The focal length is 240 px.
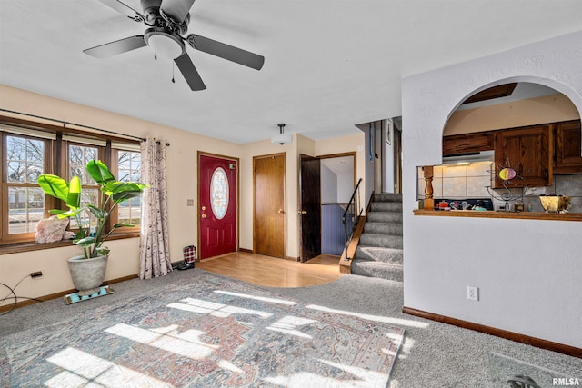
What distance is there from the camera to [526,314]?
2025 mm

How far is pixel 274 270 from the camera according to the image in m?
4.19

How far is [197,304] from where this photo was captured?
278 centimetres

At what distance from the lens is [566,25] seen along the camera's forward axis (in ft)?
5.94

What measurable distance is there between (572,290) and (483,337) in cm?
75

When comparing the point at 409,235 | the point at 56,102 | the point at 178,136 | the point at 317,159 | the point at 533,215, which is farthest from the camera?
the point at 317,159

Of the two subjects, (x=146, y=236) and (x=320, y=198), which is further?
(x=320, y=198)

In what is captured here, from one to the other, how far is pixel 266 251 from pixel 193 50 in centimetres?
400

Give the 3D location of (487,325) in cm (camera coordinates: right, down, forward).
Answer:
(177, 118, 217)

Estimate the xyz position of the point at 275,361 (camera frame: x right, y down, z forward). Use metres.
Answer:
(-0.12, 1.26, 1.82)

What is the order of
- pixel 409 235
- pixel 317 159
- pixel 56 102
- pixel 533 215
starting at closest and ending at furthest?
pixel 533 215, pixel 409 235, pixel 56 102, pixel 317 159

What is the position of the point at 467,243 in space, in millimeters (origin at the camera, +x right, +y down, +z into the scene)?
(1655, 459, 2264)

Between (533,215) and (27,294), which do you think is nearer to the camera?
(533,215)

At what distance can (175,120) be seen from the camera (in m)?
3.97

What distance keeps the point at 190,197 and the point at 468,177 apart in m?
5.20

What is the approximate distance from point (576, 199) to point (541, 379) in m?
2.67

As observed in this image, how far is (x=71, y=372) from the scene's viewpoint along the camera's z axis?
5.65ft

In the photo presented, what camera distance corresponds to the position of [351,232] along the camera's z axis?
15.9ft

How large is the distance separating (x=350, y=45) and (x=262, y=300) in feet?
9.20

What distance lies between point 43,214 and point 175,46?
10.4 feet

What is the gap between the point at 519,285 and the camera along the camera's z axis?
6.73ft

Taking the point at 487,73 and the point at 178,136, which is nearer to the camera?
the point at 487,73

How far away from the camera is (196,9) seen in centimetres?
165
